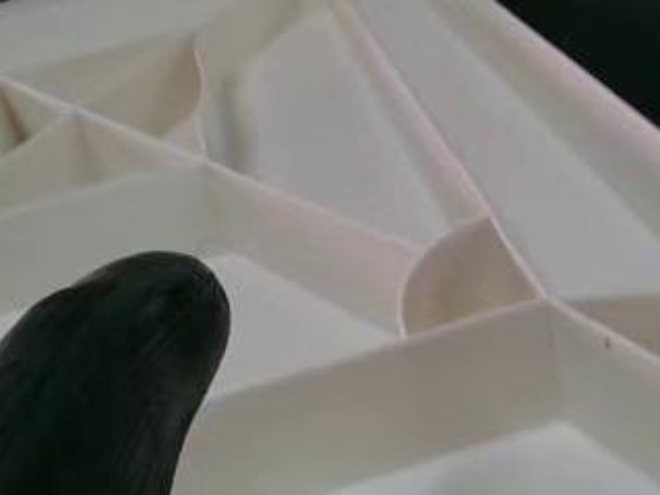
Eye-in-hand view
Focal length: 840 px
* **sensor-to-spot at pixel (402,471) distance:** 161 mm
* **sensor-to-spot at pixel (183,293) distance:** 91 mm
* **sensor-to-spot at pixel (168,309) distance:** 87 mm
* **sensor-to-spot at pixel (433,361) distance:** 150 mm
